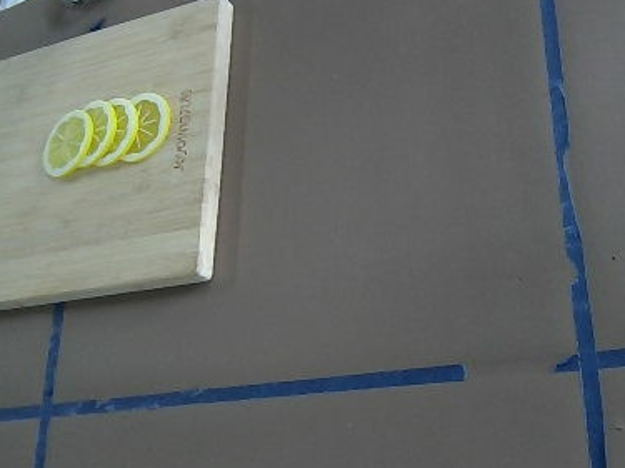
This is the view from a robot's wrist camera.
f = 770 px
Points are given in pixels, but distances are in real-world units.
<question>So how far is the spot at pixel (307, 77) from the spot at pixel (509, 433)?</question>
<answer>0.300 m</answer>
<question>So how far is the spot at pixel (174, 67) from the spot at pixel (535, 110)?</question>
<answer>0.296 m</answer>
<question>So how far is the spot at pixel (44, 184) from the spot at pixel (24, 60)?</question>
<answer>0.141 m</answer>
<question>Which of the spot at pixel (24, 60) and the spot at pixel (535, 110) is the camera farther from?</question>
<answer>the spot at pixel (24, 60)</answer>
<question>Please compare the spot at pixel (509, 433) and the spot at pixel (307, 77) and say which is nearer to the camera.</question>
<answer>the spot at pixel (509, 433)</answer>
